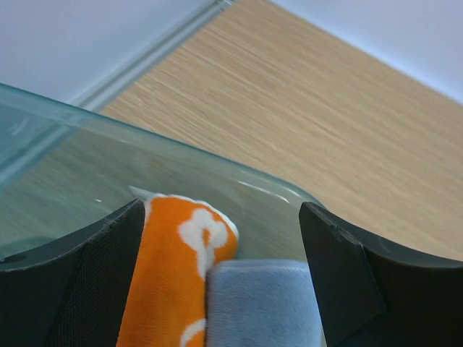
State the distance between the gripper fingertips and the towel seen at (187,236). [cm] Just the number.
4.8
